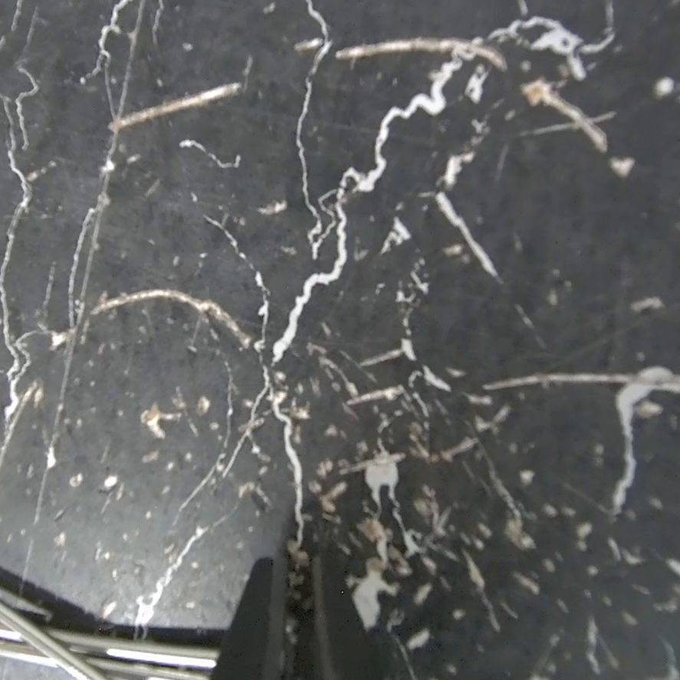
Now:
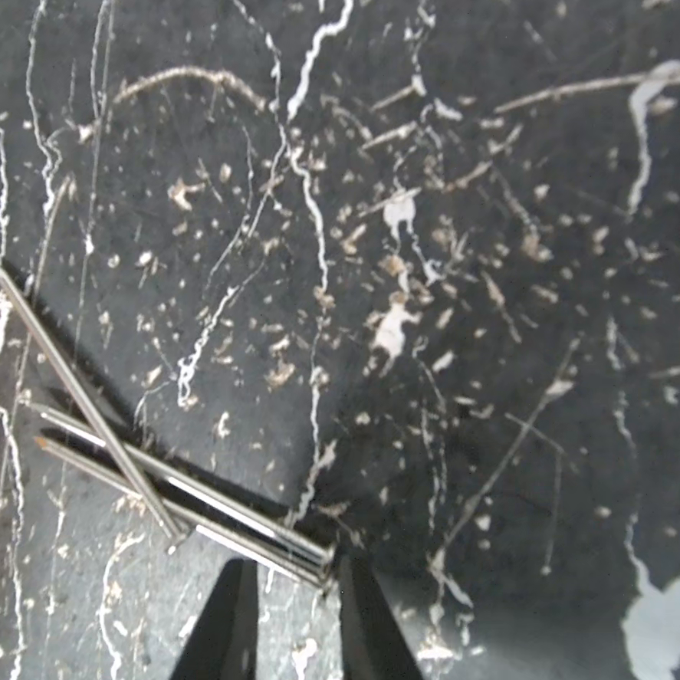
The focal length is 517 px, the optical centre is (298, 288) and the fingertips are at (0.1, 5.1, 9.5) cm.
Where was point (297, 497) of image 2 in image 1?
out of view
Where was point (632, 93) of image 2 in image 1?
[619, 392]
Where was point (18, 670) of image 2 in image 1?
out of view
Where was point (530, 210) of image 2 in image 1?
[514, 494]
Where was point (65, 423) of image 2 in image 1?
[6, 648]
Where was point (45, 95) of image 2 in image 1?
[19, 294]
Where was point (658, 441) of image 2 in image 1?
out of view
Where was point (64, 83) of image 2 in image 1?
[41, 285]
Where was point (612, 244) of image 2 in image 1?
[596, 542]
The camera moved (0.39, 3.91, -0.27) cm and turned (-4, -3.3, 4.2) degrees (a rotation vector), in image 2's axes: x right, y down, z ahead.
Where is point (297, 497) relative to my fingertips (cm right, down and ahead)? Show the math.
In image 1: out of view, so can't triangulate
Depth ≈ 10.9 cm
Right of the camera ≈ 0.0 cm
Down from the camera ≈ 4.1 cm
From the fingertips = (right, down, depth) - fingertips = (0.0, 4.1, 10.9) - (0.1, 5.1, 9.5) = (-0.1, -1.0, 1.4) cm
Between the fingers? no
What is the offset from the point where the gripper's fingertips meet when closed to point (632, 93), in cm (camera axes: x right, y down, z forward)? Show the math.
In image 1: (619, 392)
Lens distortion: small
With the camera's turn undone = (619, 392) rotated by (4, 3.3, -4.2) degrees = (664, 333)
Disparity in y = 333 - 93 = 240 px
Pixels from centre = 333 - 288 = 45 px
Depth = (focal length × move down - pixels from centre × move ahead) / disparity = (517 × 3.91 - 45 × (-0.27)) / 240 = (2021.47 - (-12.15)) / 240 = 2033.62 / 240 = 8.5 cm
Right of the camera ≈ 5.5 cm
Down from the camera ≈ -3.0 cm
From the fingertips = (right, down, depth) - fingertips = (5.5, -3.0, 8.5) - (0.1, 5.1, 9.5) = (5.4, -8.1, -1.0) cm
Between the fingers? no
